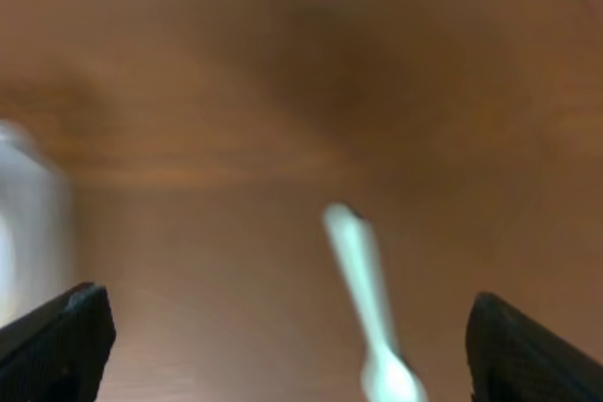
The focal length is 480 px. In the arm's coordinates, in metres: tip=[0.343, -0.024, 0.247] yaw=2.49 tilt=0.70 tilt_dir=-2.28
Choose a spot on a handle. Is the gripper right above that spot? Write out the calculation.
Handle: pixel (347, 227)
Where the gripper would land: (265, 295)
Error right in the image ≈ 0.059 m
Error up in the image ≈ 0.049 m
Image right, in the arm's axes = (cos(yaw), sin(yaw)) = (cos(2.49), sin(2.49)) = (-0.795, 0.606)
Image up, in the arm's axes = (-sin(yaw), cos(yaw)) = (-0.606, -0.795)
Move = error right × image right + error up × image up = 0.059 × (-0.795, 0.606) + 0.049 × (-0.606, -0.795) = (-0.077, -0.003) m
Goal = tip + move = (0.343, -0.024) + (-0.077, -0.003) = (0.266, -0.027) m
Length of the move = √((-0.077)² + (-0.003)²) = 0.077 m
Lined up (within 0.02 m)? 0.077 ≥ 0.02, so no
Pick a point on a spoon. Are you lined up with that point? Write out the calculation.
Spoon: pixel (392, 388)
Where the gripper would land: (265, 295)
Error right in the image ≈ 0.089 m
Error up in the image ≈ -0.060 m
Image right, in the arm's axes = (cos(yaw), sin(yaw)) = (cos(2.49), sin(2.49)) = (-0.795, 0.606)
Image up, in the arm's axes = (-sin(yaw), cos(yaw)) = (-0.606, -0.795)
Move = error right × image right + error up × image up = 0.089 × (-0.795, 0.606) + (-0.060) × (-0.606, -0.795) = (-0.034, 0.102) m
Goal = tip + move = (0.343, -0.024) + (-0.034, 0.102) = (0.309, 0.078) m
Length of the move = √((-0.034)² + 0.102²) = 0.108 m
Lined up (within 0.02 m)? 0.108 ≥ 0.02, so no
